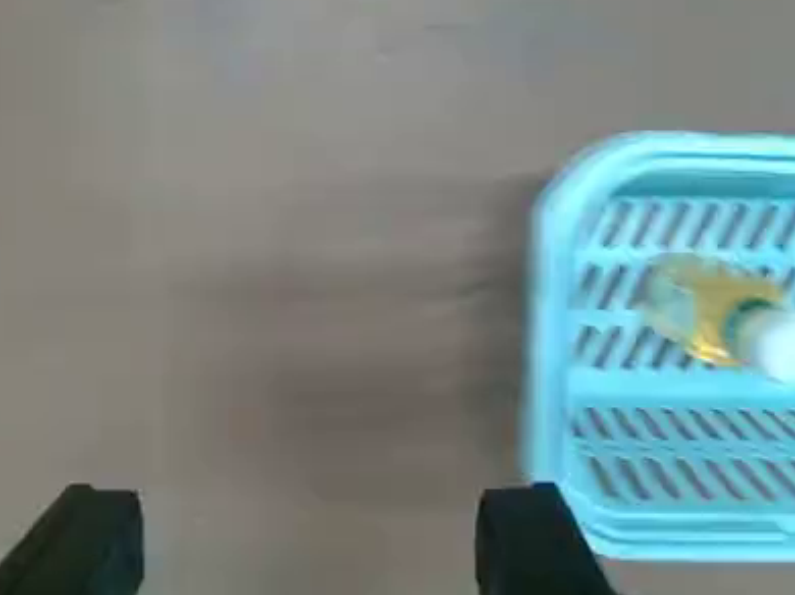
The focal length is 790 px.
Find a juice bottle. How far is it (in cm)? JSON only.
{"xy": [728, 314], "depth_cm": 47.8}
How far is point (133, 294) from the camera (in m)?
0.59
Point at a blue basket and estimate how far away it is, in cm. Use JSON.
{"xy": [681, 459], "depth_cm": 51.2}
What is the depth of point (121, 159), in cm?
57.2
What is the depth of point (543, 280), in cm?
41.1
